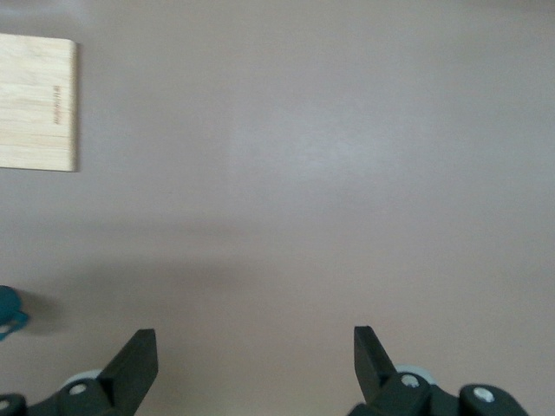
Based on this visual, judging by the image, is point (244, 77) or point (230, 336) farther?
point (230, 336)

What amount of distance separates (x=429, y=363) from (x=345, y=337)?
0.185 metres

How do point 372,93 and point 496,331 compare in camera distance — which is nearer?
point 372,93

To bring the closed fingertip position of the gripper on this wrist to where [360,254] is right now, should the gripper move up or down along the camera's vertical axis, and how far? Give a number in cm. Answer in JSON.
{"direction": "down", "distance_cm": 2.9}

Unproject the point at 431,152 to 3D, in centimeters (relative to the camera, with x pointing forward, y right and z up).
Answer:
(64.7, 29.4, 10.9)

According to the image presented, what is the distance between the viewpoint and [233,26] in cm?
61.9

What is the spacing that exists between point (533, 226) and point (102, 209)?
33.44 inches

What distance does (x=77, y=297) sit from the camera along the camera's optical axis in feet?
2.152

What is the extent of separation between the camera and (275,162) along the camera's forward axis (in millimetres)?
642

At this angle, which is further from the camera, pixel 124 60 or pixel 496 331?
pixel 496 331

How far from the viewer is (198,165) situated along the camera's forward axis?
64.0 centimetres

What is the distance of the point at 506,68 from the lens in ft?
2.080

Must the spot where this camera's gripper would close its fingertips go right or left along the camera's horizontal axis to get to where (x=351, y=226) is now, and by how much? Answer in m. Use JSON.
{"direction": "right", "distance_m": 0.151}

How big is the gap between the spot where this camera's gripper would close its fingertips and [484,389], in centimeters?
9.7

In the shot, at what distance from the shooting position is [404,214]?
65.7 cm

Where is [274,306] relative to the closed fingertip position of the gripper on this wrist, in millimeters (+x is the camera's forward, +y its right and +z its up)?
(503, 0, -133)

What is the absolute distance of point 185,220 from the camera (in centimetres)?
64.9

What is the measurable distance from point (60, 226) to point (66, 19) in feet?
1.267

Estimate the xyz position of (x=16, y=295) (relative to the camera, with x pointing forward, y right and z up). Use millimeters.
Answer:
(642, -508, -167)

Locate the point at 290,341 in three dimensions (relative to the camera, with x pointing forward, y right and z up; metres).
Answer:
(0.673, 0.023, -0.265)

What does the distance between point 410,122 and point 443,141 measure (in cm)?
7.5

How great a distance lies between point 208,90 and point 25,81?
1.096 ft

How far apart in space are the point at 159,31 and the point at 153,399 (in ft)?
2.358

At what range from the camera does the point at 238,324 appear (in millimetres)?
668

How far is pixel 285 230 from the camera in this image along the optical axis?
2.147 feet
